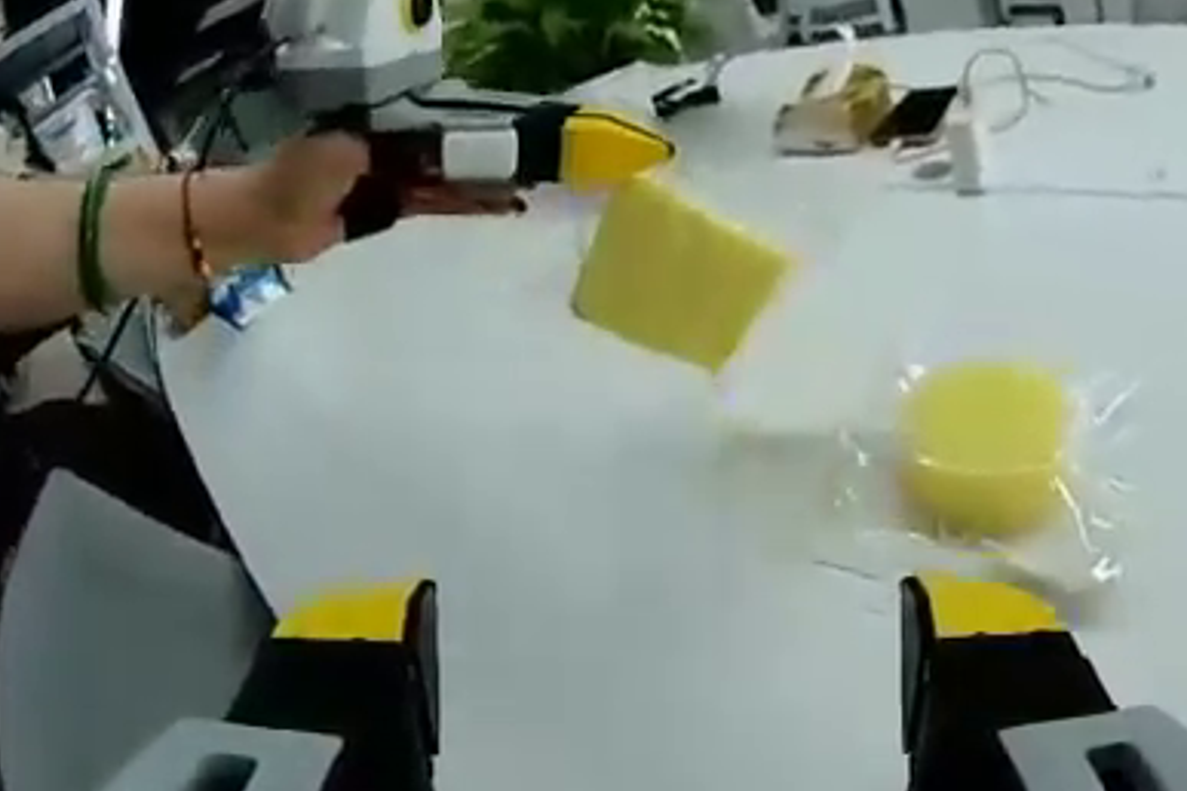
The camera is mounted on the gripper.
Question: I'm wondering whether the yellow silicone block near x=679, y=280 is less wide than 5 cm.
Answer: no

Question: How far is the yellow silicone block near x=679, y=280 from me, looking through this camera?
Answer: around 29.6 cm

